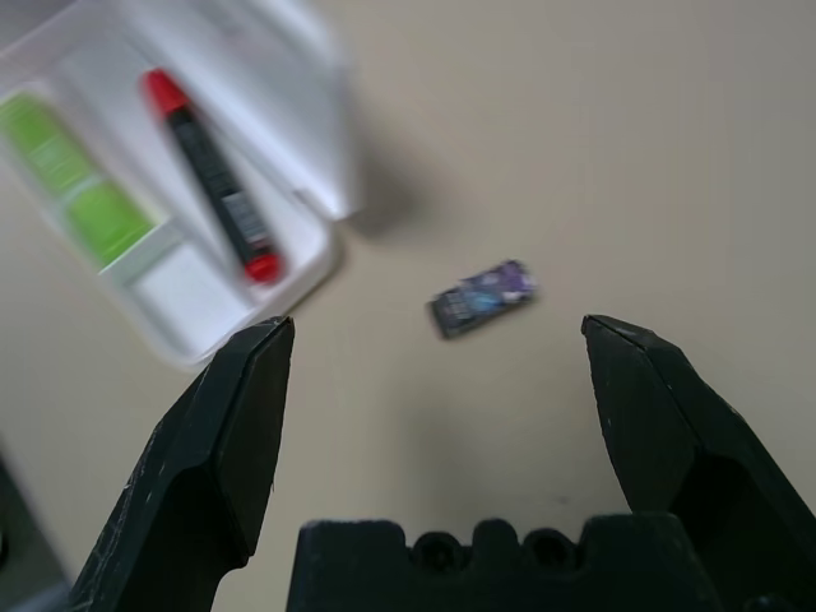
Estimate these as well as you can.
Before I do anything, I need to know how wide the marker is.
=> 0.6 in.
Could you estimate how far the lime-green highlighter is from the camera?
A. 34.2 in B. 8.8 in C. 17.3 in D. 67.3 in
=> B
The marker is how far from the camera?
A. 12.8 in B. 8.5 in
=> B
